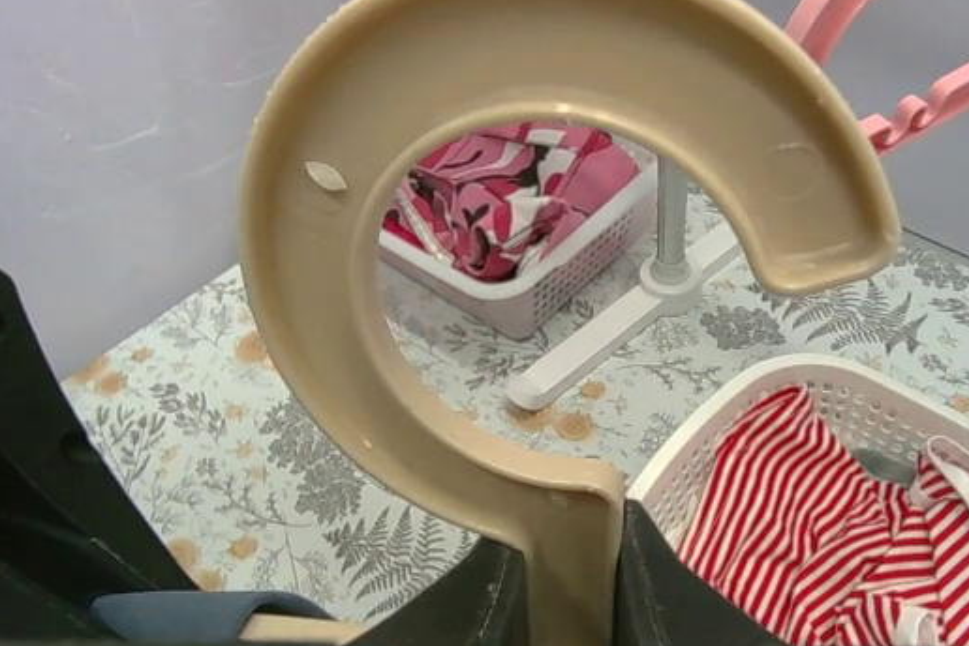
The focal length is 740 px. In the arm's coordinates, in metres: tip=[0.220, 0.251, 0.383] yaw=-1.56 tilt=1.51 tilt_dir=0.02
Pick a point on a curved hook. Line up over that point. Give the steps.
Curved hook: pixel (547, 76)
Spot straight below the gripper: (575, 516)
Error right in the image ≈ 0.009 m (measured in the arm's xy plane; from this camera angle, the point appears left of the landing spot)
Error up in the image ≈ -0.002 m
Image right, in the arm's axes = (cos(yaw), sin(yaw)) = (cos(-1.56), sin(-1.56)) = (0.011, -1.000)
Image up, in the arm's axes = (-sin(yaw), cos(yaw)) = (1.000, 0.011)
Move = error right * image right + error up * image up = 0.009 * (0.011, -1.000) + (-0.002) * (1.000, 0.011) = (-0.002, -0.009) m
New position = tip + move = (0.220, 0.251) + (-0.002, -0.009) = (0.218, 0.242) m
Distance to move = sqrt((-0.002)^2 + (-0.009)^2) = 0.009 m
Lined up to begin with (within 0.02 m)? 0.009 < 0.02, so yes
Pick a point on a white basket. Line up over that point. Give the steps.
White basket: pixel (827, 385)
Spot straight below the gripper: (575, 516)
Error right in the image ≈ 0.141 m
Error up in the image ≈ 0.258 m
Image right, in the arm's axes = (cos(yaw), sin(yaw)) = (cos(-1.56), sin(-1.56)) = (0.011, -1.000)
Image up, in the arm's axes = (-sin(yaw), cos(yaw)) = (1.000, 0.011)
Move = error right * image right + error up * image up = 0.141 * (0.011, -1.000) + 0.258 * (1.000, 0.011) = (0.260, -0.138) m
New position = tip + move = (0.220, 0.251) + (0.260, -0.138) = (0.480, 0.113) m
Distance to move = sqrt(0.260^2 + (-0.138)^2) = 0.294 m
Lined up to begin with (within 0.02 m)? 0.294 >= 0.02, so no
